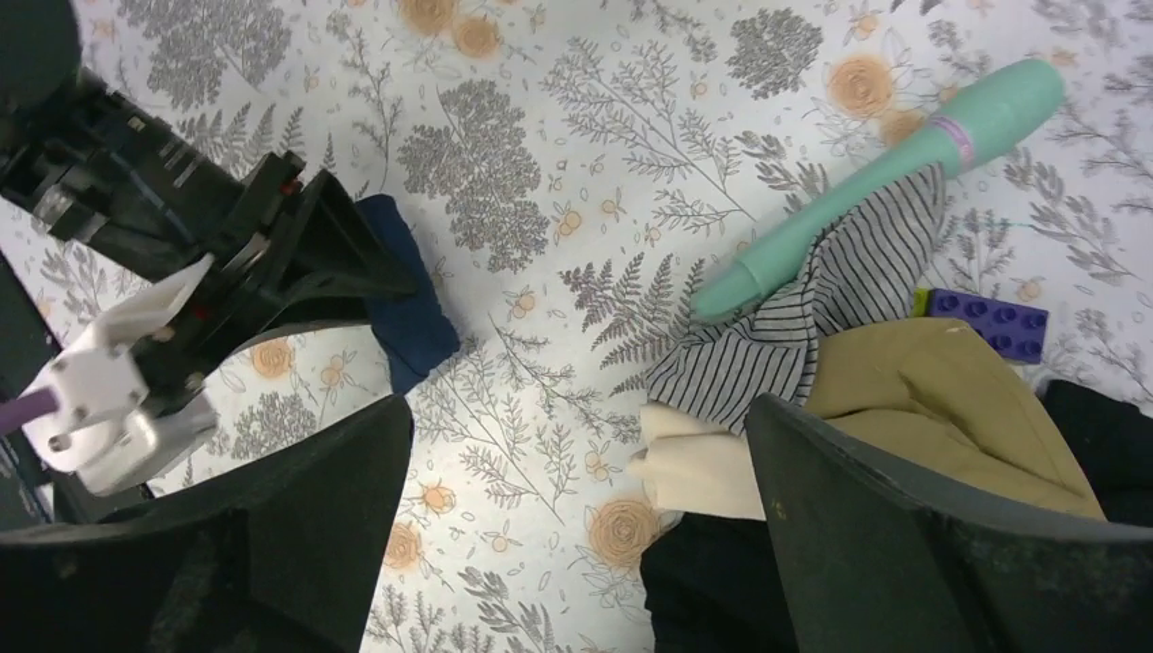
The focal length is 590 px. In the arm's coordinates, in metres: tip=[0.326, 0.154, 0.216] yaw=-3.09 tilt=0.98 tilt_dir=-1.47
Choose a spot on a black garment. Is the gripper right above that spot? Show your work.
Black garment: at (710, 574)
Where the gripper would land: (609, 397)
Offset right in the image ≈ 0.053 m
Offset up in the image ≈ -0.094 m
Image right, in the arm's axes = (cos(yaw), sin(yaw)) = (cos(-3.09), sin(-3.09)) = (-0.999, -0.052)
Image up, in the arm's axes = (-sin(yaw), cos(yaw)) = (0.052, -0.999)
Move = offset right × image right + offset up × image up = 0.053 × (-0.999, -0.052) + (-0.094) × (0.052, -0.999) = (-0.058, 0.091) m
Goal = tip + move = (0.326, 0.154) + (-0.058, 0.091) = (0.268, 0.245) m
Distance to move = √((-0.058)² + 0.091²) = 0.108 m
Lined up (within 0.02 m)? 0.108 ≥ 0.02, so no
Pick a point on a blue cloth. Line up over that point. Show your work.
Blue cloth: at (414, 332)
Where the gripper would land: (609, 397)
Offset right in the image ≈ -0.106 m
Offset up in the image ≈ 0.038 m
Image right, in the arm's axes = (cos(yaw), sin(yaw)) = (cos(-3.09), sin(-3.09)) = (-0.999, -0.052)
Image up, in the arm's axes = (-sin(yaw), cos(yaw)) = (0.052, -0.999)
Move = offset right × image right + offset up × image up = -0.106 × (-0.999, -0.052) + 0.038 × (0.052, -0.999) = (0.108, -0.032) m
Goal = tip + move = (0.326, 0.154) + (0.108, -0.032) = (0.434, 0.122) m
Distance to move = √(0.108² + (-0.032)²) = 0.113 m
Lined up to begin with (within 0.02 m)? 0.113 ≥ 0.02, so no
